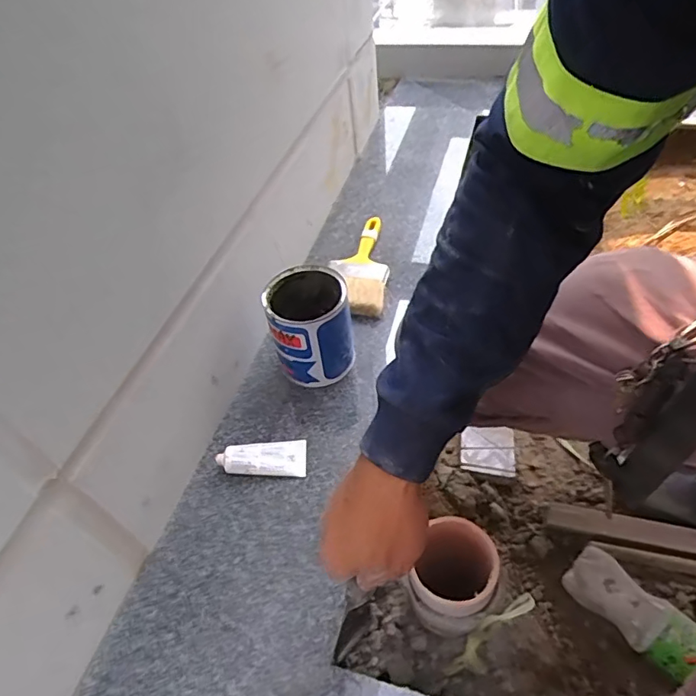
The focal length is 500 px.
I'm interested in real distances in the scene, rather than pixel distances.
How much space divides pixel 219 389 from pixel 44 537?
0.859 ft

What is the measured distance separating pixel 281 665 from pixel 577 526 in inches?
13.91

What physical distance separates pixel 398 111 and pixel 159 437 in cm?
103.1

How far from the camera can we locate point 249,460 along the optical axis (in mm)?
567

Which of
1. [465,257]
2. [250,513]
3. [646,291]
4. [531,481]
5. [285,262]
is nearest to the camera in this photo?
[465,257]

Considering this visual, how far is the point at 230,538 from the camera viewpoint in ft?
1.74

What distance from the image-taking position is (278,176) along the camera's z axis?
693mm

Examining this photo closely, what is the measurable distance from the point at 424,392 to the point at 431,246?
1.824ft

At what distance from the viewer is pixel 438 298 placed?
33.1cm

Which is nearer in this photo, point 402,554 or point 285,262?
point 402,554

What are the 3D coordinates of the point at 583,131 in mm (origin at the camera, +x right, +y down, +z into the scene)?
(127, -116, 269)

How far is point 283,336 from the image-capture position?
58.8 centimetres

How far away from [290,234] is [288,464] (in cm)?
36.9

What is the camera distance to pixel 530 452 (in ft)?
2.23

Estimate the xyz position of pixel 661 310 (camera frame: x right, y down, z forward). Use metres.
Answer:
(0.241, -0.029, 0.384)

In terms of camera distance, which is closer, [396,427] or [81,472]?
[396,427]

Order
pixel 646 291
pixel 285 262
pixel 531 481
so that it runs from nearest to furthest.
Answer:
pixel 646 291 < pixel 531 481 < pixel 285 262

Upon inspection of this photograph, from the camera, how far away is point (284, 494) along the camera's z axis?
55.5 cm

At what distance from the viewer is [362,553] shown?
13.36 inches

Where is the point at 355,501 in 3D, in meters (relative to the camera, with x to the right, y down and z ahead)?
(0.005, 0.105, 0.342)

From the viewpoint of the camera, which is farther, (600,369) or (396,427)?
(600,369)

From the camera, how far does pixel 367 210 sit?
36.01 inches

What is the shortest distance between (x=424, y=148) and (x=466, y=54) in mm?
385
